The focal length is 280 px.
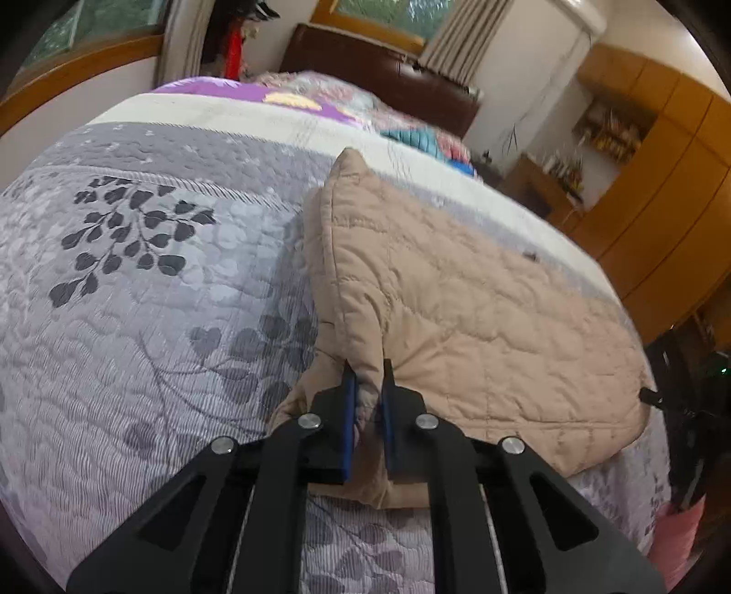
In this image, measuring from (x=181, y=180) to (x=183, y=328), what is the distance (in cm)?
17.6

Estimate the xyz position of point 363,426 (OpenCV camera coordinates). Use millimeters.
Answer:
(-2, 49, 101)

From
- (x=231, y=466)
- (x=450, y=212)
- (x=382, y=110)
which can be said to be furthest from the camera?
(x=382, y=110)

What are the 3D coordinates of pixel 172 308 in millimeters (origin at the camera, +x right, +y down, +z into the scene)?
(-129, 5, 151)

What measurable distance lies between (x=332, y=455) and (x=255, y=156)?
33.9cm

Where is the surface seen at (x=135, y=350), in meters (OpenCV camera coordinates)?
(-0.141, 0.030, 0.124)

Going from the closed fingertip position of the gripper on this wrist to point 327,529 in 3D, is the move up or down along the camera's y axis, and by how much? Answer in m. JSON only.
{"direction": "down", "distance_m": 0.090}

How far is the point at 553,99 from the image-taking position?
1.831 meters

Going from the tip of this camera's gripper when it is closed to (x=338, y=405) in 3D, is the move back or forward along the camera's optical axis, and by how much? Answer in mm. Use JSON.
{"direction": "back", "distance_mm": 43}

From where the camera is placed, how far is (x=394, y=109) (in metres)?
2.086

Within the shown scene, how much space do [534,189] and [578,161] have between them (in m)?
0.826

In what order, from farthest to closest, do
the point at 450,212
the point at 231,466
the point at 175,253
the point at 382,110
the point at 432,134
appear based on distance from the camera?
the point at 382,110, the point at 432,134, the point at 450,212, the point at 175,253, the point at 231,466

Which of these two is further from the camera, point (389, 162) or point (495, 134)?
point (495, 134)

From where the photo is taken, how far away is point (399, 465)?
0.066 metres

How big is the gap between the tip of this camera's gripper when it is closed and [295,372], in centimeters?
5.8

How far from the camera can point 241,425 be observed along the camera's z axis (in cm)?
13.1

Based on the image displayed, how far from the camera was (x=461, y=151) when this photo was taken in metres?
1.978

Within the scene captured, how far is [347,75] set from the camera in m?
1.831

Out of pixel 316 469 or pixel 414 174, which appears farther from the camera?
pixel 414 174

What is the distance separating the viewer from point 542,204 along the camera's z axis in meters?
2.088

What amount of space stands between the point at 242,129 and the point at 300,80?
1.871m

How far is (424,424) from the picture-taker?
7.7 centimetres

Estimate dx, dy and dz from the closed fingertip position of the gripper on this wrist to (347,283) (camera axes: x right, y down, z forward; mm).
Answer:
(-10, -43, 3)

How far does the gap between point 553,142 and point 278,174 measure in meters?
3.244

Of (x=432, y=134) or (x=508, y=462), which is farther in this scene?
(x=432, y=134)

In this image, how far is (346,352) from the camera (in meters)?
0.116

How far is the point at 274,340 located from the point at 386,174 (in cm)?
30.6
